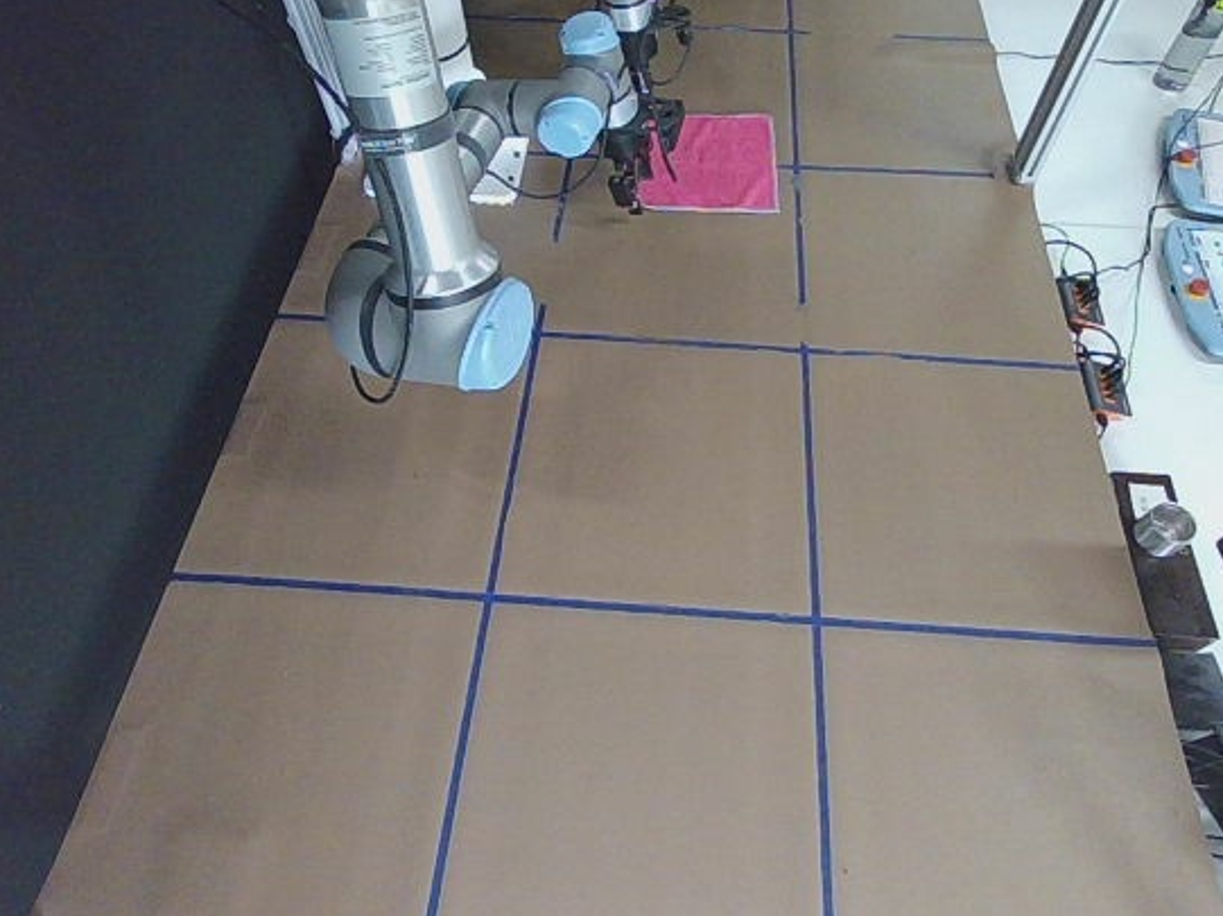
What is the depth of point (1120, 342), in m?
1.326
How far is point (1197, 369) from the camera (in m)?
1.341
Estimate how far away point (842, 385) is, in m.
1.201
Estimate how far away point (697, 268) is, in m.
1.328
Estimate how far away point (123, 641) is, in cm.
110.6
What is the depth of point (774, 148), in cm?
148.9
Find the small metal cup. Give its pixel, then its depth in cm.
(1163, 530), 107.7 cm
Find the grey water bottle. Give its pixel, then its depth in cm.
(1212, 10), 162.2 cm
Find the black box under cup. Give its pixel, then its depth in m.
(1176, 605), 1.052 m
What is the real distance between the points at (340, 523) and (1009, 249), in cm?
109.7
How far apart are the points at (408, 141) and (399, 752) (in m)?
0.659
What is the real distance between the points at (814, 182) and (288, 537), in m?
0.999
